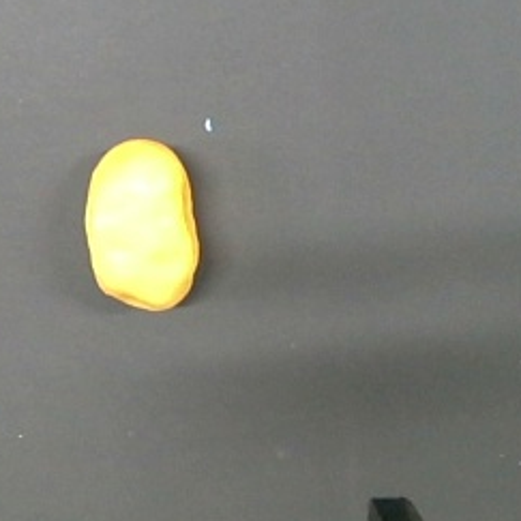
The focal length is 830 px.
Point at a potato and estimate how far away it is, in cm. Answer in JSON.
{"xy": [142, 226], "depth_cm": 43.3}
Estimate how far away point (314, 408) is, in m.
0.505
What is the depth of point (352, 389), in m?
0.503
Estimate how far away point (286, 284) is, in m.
0.491
